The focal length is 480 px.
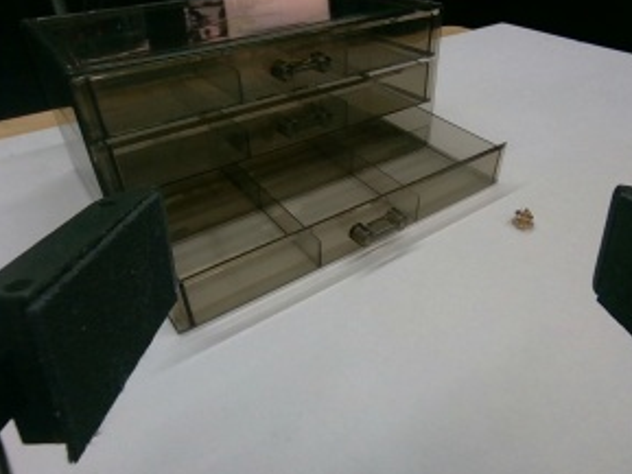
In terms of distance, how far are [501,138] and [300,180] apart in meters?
0.177

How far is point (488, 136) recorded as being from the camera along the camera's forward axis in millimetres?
384

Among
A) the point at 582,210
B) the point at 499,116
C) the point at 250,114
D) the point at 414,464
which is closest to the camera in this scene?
the point at 414,464

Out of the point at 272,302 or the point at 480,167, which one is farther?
the point at 480,167

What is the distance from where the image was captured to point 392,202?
0.872 ft

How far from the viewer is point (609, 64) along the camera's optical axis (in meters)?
0.521

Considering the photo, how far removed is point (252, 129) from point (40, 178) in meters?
0.199

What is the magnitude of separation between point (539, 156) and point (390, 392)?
24.9 cm

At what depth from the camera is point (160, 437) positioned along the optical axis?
188 millimetres

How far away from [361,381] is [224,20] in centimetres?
28.7

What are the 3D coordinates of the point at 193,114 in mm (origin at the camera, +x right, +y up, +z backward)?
(-64, 64, -253)

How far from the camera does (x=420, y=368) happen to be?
0.676ft

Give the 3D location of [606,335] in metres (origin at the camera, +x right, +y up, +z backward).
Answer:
(0.137, -0.046, -0.214)

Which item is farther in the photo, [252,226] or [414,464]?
[252,226]

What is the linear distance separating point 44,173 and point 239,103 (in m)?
0.203

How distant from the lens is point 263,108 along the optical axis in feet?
0.893

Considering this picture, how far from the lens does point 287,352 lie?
21.7 cm

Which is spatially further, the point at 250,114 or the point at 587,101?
the point at 587,101

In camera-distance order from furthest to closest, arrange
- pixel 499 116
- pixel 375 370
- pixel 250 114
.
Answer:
pixel 499 116
pixel 250 114
pixel 375 370

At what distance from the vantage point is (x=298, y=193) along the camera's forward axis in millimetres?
320

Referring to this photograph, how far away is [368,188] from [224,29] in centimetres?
16.4

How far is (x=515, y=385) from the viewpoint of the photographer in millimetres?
196

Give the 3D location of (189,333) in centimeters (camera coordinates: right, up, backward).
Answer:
(-5.9, -4.5, -23.0)
